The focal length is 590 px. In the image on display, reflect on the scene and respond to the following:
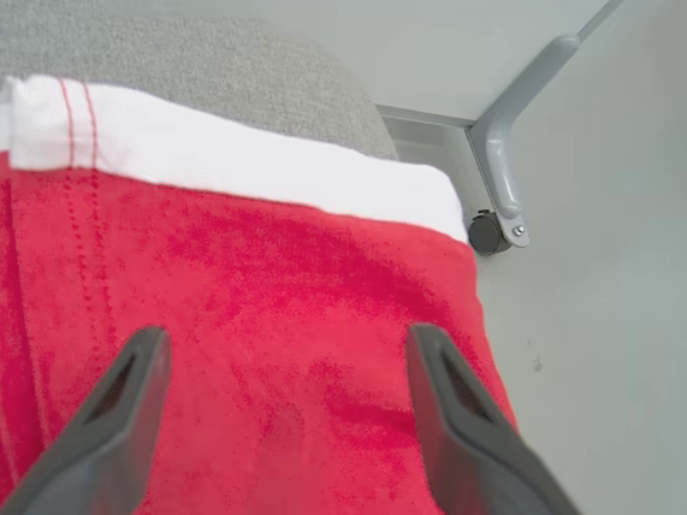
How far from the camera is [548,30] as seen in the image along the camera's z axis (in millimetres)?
780

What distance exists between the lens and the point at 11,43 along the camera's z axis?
23.7cm

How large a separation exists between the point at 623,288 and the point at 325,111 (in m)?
0.827

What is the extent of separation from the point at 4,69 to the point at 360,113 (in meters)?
0.190

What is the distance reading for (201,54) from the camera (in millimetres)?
299

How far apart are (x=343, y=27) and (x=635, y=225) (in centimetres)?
68.3

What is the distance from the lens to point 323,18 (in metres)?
0.680

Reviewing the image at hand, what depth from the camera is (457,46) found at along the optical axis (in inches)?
30.16

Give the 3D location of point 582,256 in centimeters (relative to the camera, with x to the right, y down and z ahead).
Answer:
(37.8, 0.2, 101.3)

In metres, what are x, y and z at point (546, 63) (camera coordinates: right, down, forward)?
(0.254, -0.244, 0.811)

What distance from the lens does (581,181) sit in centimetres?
111.0

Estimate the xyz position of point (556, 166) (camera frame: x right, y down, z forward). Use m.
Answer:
(0.365, -0.155, 1.108)

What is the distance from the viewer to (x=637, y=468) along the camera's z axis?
82.8 centimetres

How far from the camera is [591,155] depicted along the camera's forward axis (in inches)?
45.61

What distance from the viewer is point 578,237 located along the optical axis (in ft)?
3.400
